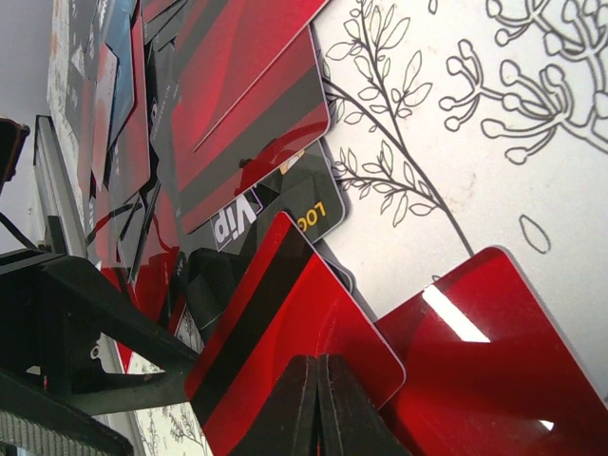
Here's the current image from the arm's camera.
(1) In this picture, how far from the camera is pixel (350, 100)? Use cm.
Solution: 9.5 cm.
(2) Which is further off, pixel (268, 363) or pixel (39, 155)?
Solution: Pixel (39, 155).
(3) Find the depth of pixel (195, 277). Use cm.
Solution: 15.8 cm.
